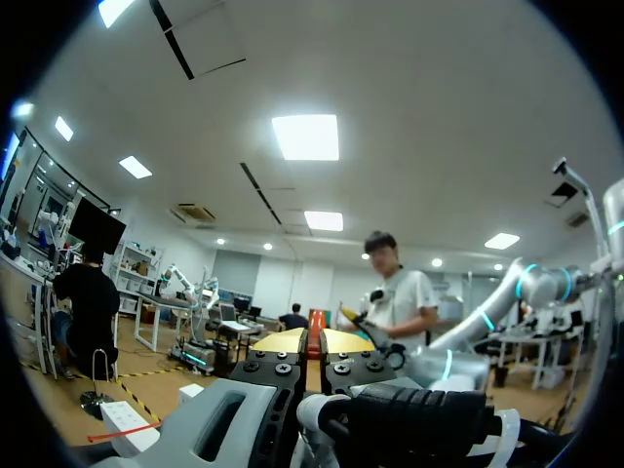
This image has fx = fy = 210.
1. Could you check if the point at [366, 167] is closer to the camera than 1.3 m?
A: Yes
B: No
B
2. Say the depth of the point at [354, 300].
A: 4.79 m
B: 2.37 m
A
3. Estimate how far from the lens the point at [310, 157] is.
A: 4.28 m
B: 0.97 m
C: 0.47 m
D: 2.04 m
D
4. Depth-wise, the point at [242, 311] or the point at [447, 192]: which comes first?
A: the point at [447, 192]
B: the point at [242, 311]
A
